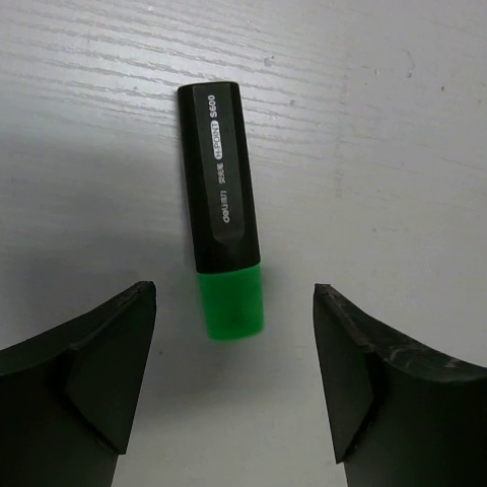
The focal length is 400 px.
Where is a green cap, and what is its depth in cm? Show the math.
Pixel: (230, 294)
Opposite edges: (204, 309), (262, 299)
Size in pixels = √((262 - 204)² + (309 - 299)²) = 59 px
True size ≈ 2.5 cm
Distance = focal length · true size / size in pixels = 400 · 2.5 / 59 = 16.9 cm
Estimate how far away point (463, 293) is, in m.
0.224
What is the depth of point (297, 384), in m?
0.207
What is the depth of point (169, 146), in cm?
15.9
